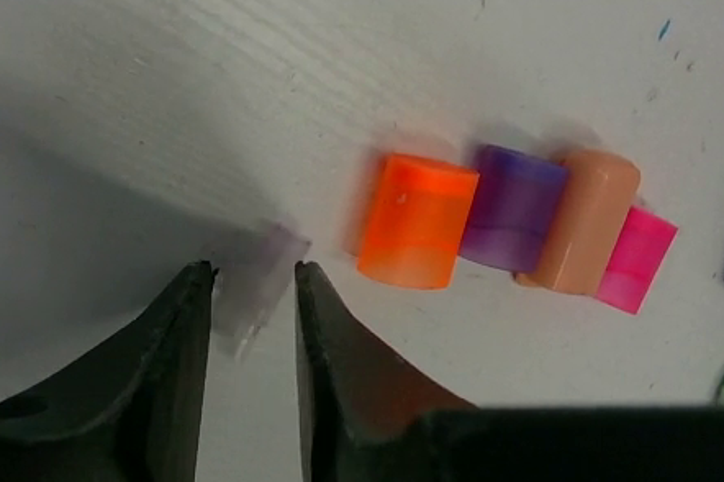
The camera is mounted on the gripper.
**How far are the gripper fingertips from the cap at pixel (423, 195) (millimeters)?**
The distance from the fingertips to the cap at pixel (423, 195) is 43 millimeters.

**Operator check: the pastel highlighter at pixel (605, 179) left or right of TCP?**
Relative to my fingers, the pastel highlighter at pixel (605, 179) is on my right.

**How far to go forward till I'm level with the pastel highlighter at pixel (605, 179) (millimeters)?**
Projected onto the approach axis, the distance from the fingertips to the pastel highlighter at pixel (605, 179) comes to 30 millimeters.

